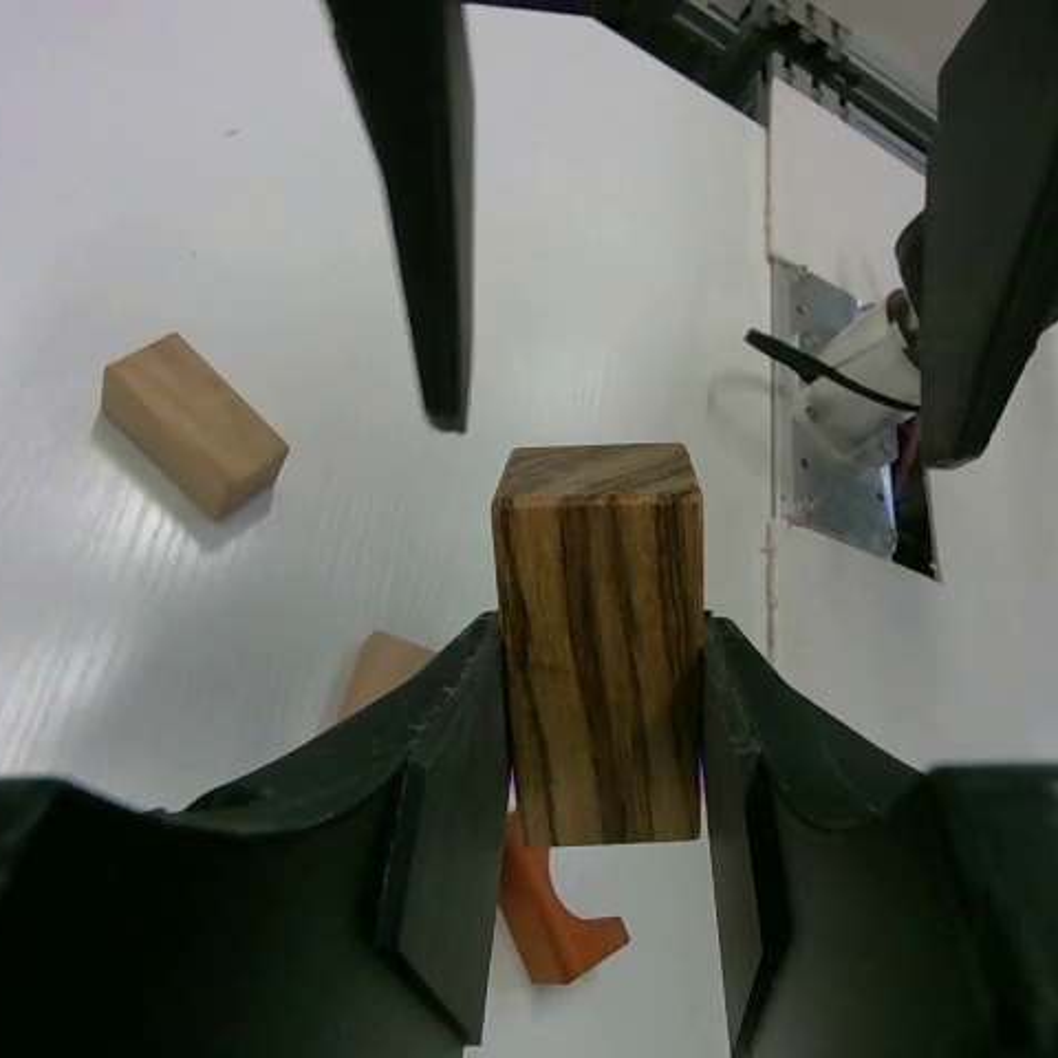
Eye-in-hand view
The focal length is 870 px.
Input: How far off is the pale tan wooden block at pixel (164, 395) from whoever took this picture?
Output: 0.301m
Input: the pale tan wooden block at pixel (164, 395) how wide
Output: 0.038m
